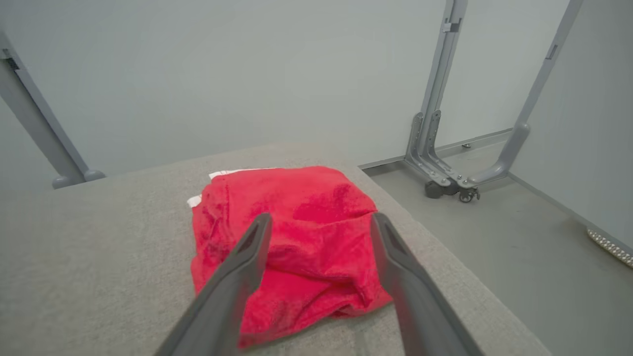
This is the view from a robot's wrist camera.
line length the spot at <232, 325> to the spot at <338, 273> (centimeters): 9.2
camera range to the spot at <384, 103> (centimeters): 73.8
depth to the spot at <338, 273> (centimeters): 15.1
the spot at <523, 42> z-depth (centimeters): 74.0
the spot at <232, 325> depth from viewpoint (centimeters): 6.7
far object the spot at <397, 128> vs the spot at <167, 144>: spot at <397, 128>
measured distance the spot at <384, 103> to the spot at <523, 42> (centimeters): 49.7
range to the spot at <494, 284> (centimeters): 55.3
